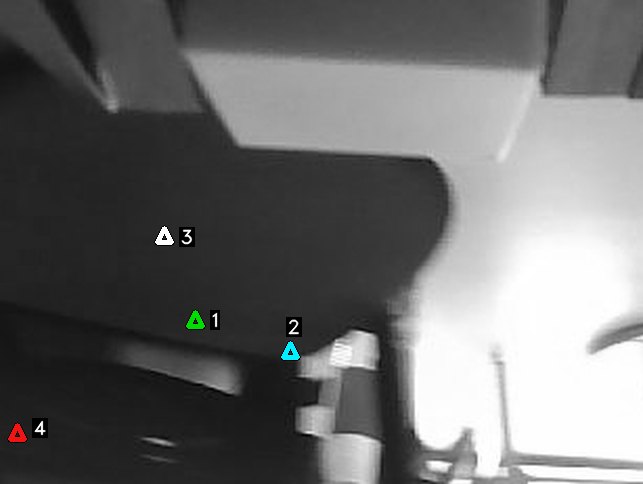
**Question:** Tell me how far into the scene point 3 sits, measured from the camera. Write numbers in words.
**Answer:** one hundred eight centimetres

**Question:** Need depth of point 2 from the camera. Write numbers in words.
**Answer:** one hundred thirty centimetres

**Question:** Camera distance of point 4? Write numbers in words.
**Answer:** one hundred eighteen centimetres

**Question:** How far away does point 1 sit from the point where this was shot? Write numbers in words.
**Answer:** one hundred twenty-three centimetres

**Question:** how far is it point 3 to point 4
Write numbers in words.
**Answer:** thirty centimetres

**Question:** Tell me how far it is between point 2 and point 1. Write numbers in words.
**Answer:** fourteen centimetres

